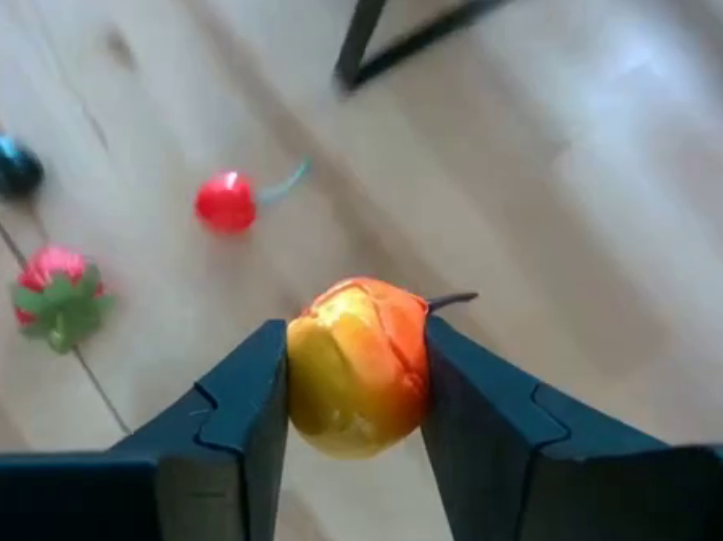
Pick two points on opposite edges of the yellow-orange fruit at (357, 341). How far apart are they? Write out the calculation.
Physical span ≈ 3.3 cm
Edges: (356, 458), (359, 277)
Apparent span = √((359 - 356)² + (458 - 277)²) = 181 px
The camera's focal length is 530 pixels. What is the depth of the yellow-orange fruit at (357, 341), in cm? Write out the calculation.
Depth = focal length · physical span / apparent span = 530 · 3.3 / 181 = 9.7 cm
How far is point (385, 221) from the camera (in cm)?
23.3
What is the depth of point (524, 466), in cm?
6.1
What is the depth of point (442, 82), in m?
0.249
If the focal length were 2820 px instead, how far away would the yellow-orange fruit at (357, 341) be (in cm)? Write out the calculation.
Depth = focal length · physical span / apparent span = 2820 · 3.3 / 181 = 51.4 cm
